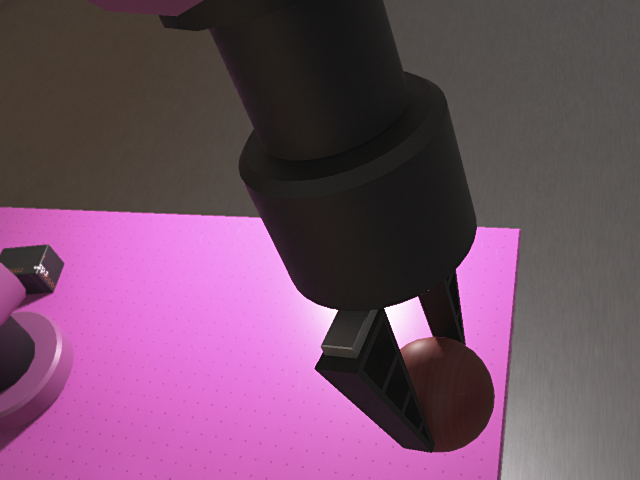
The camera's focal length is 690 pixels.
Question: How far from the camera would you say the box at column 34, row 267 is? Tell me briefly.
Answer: Depth: 855 millimeters.

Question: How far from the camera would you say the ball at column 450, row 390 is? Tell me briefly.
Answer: Depth: 320 millimeters.

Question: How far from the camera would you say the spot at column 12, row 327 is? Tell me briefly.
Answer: Depth: 746 millimeters.

